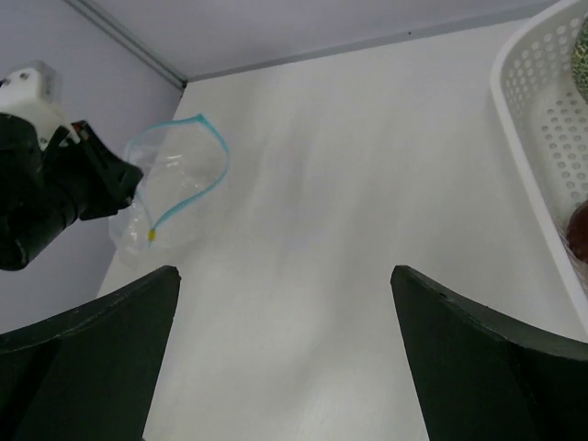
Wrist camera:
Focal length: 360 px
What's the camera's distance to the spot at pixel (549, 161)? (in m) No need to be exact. 0.37 m
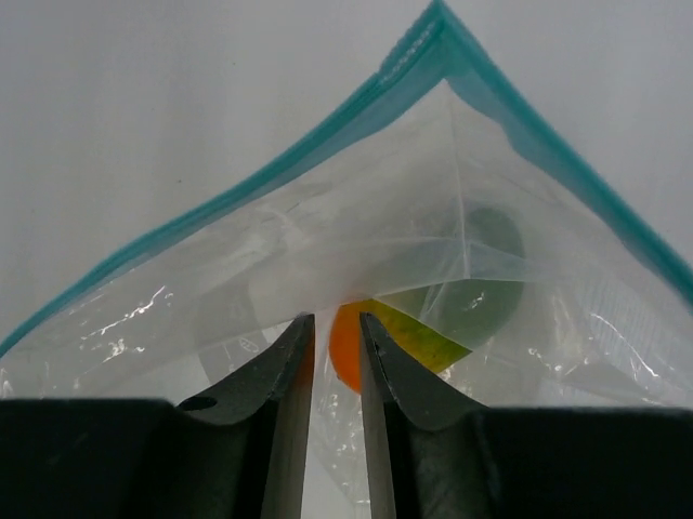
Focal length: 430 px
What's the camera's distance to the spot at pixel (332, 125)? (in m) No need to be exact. 0.27 m
